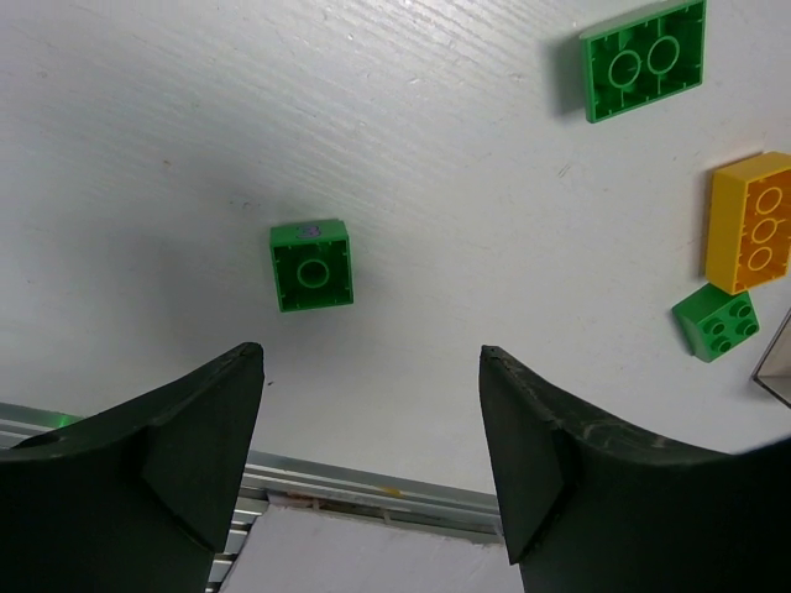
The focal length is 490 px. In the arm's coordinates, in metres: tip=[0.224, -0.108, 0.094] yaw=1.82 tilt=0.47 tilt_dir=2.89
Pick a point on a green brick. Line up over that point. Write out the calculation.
Green brick: pixel (644, 54)
Spot straight below the gripper: (338, 273)
Error right in the image ~ 0.120 m
Error up in the image ~ 0.084 m
Image right, in the arm's axes = (cos(yaw), sin(yaw)) = (cos(1.82), sin(1.82)) = (-0.247, 0.969)
Image up, in the arm's axes = (-sin(yaw), cos(yaw)) = (-0.969, -0.247)
Move = error right * image right + error up * image up = 0.120 * (-0.247, 0.969) + 0.084 * (-0.969, -0.247) = (-0.111, 0.096) m
New position = tip + move = (0.224, -0.108) + (-0.111, 0.096) = (0.113, -0.012) m
Length of the move = sqrt((-0.111)**2 + 0.096**2) = 0.147 m
Lined up before moving (within 0.02 m)? 0.147 >= 0.02, so no
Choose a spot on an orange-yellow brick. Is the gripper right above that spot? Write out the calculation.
Orange-yellow brick: pixel (748, 250)
Spot straight below the gripper: (338, 273)
Error right in the image ~ 0.206 m
Error up in the image ~ -0.004 m
Image right, in the arm's axes = (cos(yaw), sin(yaw)) = (cos(1.82), sin(1.82)) = (-0.247, 0.969)
Image up, in the arm's axes = (-sin(yaw), cos(yaw)) = (-0.969, -0.247)
Move = error right * image right + error up * image up = 0.206 * (-0.247, 0.969) + (-0.004) * (-0.969, -0.247) = (-0.047, 0.201) m
New position = tip + move = (0.224, -0.108) + (-0.047, 0.201) = (0.177, 0.093) m
Length of the move = sqrt((-0.047)**2 + 0.201**2) = 0.206 m
Lined up (within 0.02 m)? 0.206 >= 0.02, so no
